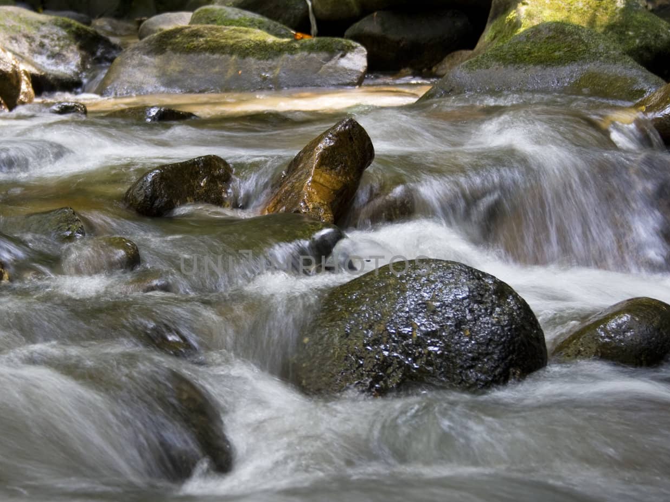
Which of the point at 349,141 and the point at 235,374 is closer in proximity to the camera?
the point at 235,374

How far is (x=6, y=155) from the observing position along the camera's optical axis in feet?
18.6

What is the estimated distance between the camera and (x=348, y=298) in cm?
330

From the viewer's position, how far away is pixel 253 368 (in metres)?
3.24

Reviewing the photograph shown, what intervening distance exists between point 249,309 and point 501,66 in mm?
5278

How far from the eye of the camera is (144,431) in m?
2.58

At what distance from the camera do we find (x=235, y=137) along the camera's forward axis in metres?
6.62

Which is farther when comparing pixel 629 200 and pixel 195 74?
pixel 195 74

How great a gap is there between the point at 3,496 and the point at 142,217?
275 cm

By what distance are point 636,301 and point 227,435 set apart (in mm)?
1833

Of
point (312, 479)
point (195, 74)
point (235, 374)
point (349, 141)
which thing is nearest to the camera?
point (312, 479)

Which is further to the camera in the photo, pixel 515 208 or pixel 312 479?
pixel 515 208

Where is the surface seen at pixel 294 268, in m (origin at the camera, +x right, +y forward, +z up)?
(-0.20, 4.06, -0.09)

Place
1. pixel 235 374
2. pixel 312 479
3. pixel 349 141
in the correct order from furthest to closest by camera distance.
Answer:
pixel 349 141 → pixel 235 374 → pixel 312 479

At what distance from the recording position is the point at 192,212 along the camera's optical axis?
479 cm

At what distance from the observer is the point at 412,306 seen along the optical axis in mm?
3167

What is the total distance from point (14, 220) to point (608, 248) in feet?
11.2

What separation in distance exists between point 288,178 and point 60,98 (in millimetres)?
5488

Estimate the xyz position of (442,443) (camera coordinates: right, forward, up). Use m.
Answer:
(0.34, 2.63, -0.61)

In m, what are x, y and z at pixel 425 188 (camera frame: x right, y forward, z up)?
(0.55, 5.16, 0.38)

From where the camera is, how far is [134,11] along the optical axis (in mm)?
19556

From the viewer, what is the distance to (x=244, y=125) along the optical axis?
713 cm

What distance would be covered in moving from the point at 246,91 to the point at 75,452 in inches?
299
